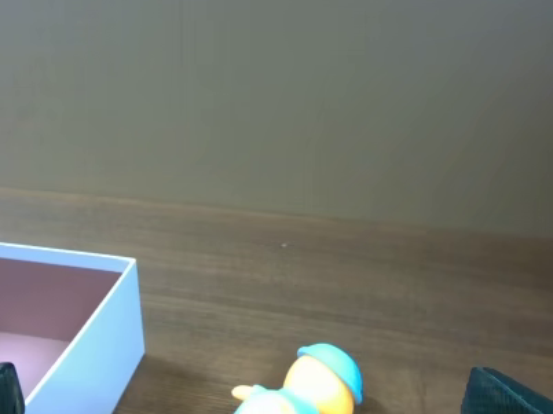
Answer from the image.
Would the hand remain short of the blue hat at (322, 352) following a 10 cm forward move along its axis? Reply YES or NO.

YES

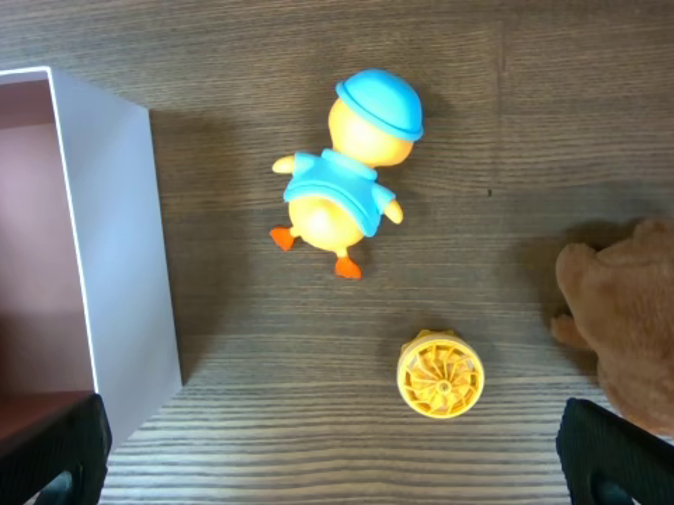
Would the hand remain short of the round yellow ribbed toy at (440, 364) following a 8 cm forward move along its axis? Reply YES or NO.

YES

